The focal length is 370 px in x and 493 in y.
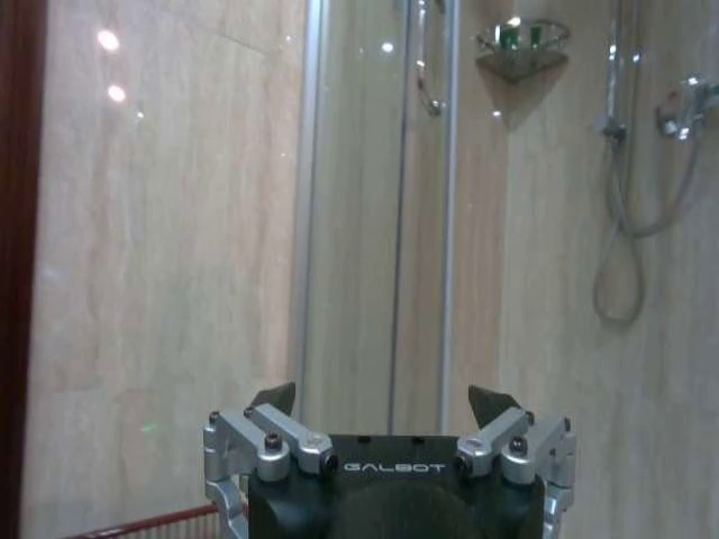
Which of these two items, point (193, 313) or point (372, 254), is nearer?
point (372, 254)

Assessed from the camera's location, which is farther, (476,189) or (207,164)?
(476,189)

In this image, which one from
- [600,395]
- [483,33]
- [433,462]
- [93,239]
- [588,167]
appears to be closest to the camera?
[433,462]

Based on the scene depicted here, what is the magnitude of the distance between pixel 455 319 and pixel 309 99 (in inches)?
27.71

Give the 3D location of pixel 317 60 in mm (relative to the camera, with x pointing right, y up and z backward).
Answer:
(-124, 400, -933)

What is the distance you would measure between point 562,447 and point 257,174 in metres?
0.84

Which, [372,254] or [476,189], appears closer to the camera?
[372,254]

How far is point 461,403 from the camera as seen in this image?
46.35 inches

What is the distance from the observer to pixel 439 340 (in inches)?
22.72

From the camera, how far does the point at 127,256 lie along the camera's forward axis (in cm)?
73.3

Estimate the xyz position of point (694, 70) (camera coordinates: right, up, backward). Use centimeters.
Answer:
(86.8, 39.3, -97.1)

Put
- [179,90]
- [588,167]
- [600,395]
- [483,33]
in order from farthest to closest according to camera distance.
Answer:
[483,33] > [588,167] > [600,395] > [179,90]

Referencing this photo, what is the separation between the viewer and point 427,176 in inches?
23.91

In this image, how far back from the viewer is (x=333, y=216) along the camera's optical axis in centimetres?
90.9

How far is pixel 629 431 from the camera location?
1001mm

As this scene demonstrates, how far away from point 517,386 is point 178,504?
105.0cm

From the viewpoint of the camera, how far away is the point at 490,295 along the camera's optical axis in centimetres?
132.2

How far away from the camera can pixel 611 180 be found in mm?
1095

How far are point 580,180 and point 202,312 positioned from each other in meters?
1.15

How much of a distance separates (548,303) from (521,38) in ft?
2.32

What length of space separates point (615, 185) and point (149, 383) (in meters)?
1.29

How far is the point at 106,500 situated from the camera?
716 millimetres

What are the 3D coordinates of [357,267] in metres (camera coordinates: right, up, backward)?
(-0.017, 0.003, -0.741)
